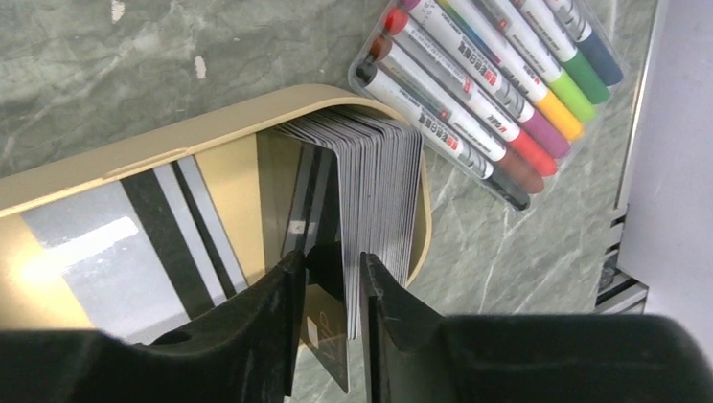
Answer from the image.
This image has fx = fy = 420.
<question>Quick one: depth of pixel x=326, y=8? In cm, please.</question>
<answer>Approximately 17.1cm.</answer>
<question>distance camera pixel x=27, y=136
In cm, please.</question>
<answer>Roughly 14.4cm.</answer>
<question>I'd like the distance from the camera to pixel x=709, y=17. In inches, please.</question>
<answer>11.0in from the camera.</answer>
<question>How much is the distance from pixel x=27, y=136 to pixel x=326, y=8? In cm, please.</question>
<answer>Just about 12.1cm.</answer>
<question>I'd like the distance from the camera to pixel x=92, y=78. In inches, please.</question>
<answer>About 5.7in from the camera.</answer>
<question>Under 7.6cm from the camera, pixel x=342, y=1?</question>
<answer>Nope.</answer>
